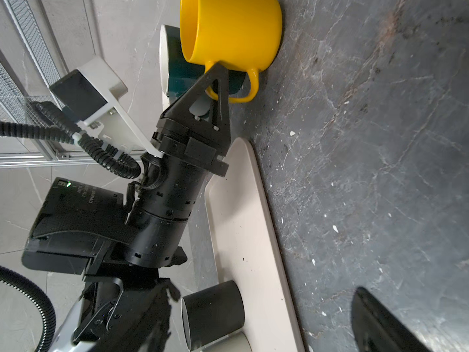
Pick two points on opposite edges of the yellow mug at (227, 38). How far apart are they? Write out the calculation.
Actual span ≈ 11.7 cm
Edges: (180, 38), (280, 38)
Span in the image = 280 − 180 = 100 px
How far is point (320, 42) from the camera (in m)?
0.20
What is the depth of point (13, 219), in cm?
70.6
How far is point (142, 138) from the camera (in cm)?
19.8
